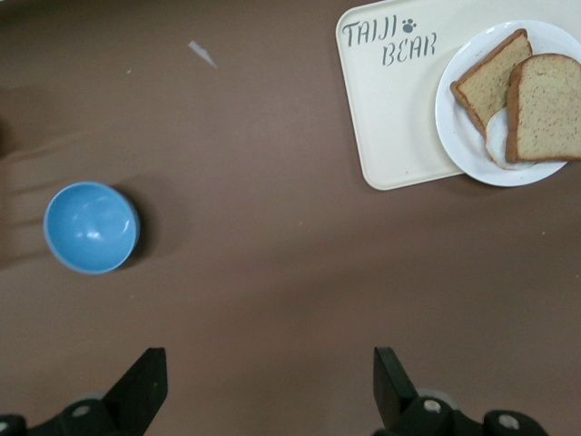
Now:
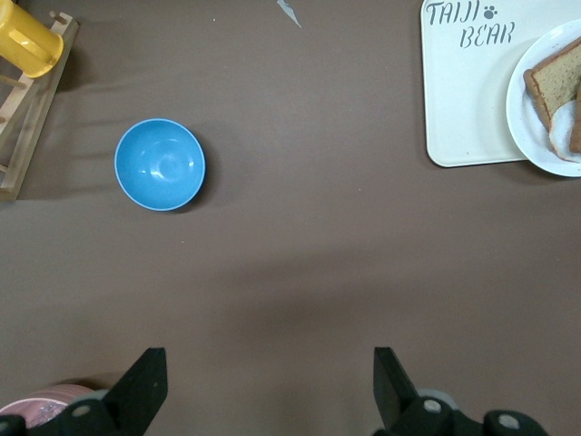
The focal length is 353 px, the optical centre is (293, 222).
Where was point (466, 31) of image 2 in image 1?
[386, 48]
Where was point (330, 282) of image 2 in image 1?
[284, 320]
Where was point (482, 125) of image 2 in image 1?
[417, 142]
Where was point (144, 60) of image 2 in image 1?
[65, 121]
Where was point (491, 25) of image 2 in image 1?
[412, 39]
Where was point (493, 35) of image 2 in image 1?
[415, 49]
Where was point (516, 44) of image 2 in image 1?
[441, 55]
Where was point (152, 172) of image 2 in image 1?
[88, 234]
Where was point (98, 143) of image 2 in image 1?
[33, 209]
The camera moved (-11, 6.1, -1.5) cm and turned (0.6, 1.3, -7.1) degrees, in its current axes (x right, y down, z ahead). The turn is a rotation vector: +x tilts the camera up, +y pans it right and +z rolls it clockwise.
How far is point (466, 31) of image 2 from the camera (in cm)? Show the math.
In image 1: (386, 48)
Lens distortion: small
With the camera's turn undone = (386, 48) rotated by (-0.6, -1.3, 7.1) degrees = (397, 66)
Parallax in x = 397 - 466 = -69 px
Pixels from centre = 397 - 293 = 104 px
Depth = (focal length * move right - pixels from centre * move ahead) / parallax = (353 * (-11) - 104 * (-1.5)) / (-69) = (-3883 - (-156)) / (-69) = -3727 / (-69) = 54.0 cm
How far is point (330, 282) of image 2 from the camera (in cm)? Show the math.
In image 1: (284, 320)
Lens distortion: small
With the camera's turn undone = (284, 320) rotated by (-0.6, -1.3, 7.1) degrees = (264, 322)
Parallax in x = 264 - 330 = -66 px
Pixels from centre = 264 - 293 = -29 px
Depth = (focal length * move right - pixels from centre * move ahead) / parallax = (353 * (-11) - (-29) * (-1.5)) / (-66) = (-3883 - 43.5) / (-66) = -3926.5 / (-66) = 59.5 cm
